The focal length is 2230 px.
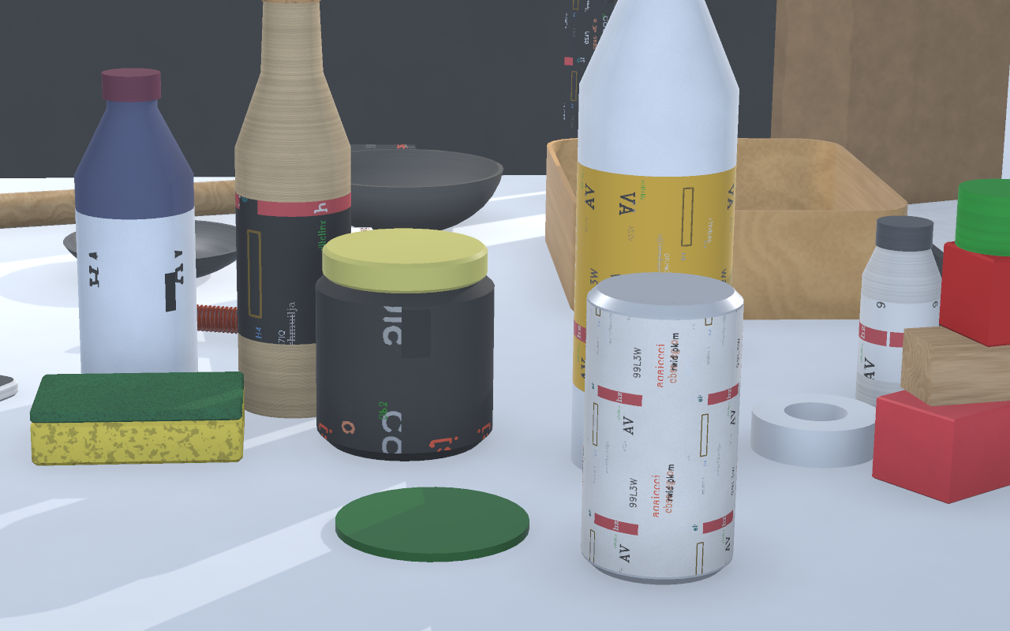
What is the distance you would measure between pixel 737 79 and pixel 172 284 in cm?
81.1

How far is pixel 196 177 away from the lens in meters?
1.77

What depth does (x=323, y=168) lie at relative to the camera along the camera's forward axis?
113.3 cm

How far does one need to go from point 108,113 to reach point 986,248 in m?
0.45

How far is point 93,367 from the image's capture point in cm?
116.2

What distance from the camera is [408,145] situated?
1.77 m

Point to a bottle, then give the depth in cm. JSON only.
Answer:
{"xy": [135, 237], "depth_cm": 113.7}

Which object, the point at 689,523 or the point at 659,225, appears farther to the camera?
the point at 659,225

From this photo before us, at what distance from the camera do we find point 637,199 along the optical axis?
1.03 meters

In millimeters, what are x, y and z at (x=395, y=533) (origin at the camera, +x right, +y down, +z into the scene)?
(-48, 97, 985)

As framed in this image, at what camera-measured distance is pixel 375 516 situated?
1.01 metres

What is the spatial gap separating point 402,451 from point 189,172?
194 mm

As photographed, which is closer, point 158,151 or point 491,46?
point 158,151

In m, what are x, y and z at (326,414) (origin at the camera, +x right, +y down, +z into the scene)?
(-0.089, 0.049, 1.105)

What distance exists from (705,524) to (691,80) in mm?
215

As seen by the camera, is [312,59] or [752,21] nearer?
[312,59]

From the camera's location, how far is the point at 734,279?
1361mm

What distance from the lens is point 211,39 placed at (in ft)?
5.91
